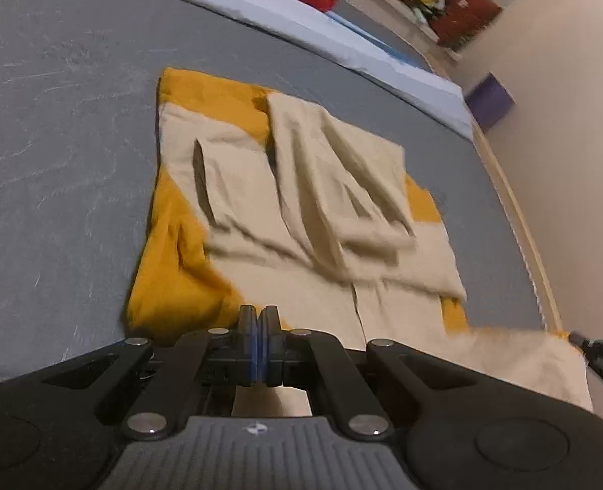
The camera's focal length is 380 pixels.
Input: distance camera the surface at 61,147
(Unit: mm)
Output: Around 363 millimeters.
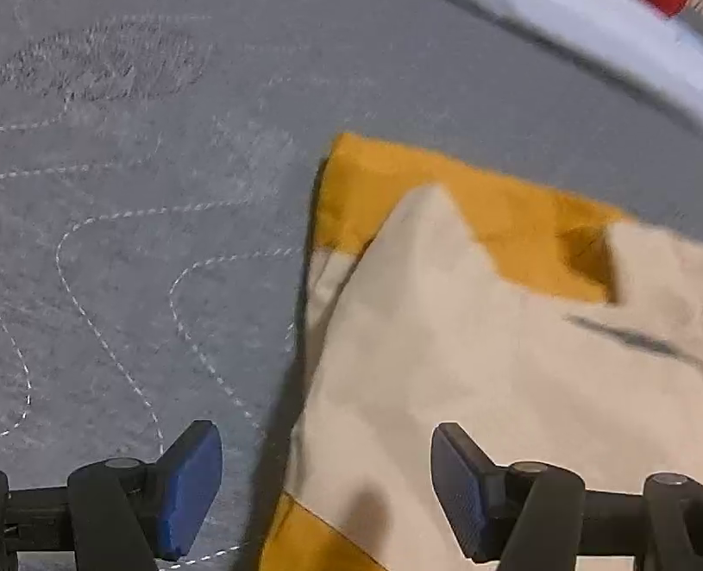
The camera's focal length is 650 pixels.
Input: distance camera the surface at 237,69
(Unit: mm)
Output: Around 394 millimeters.
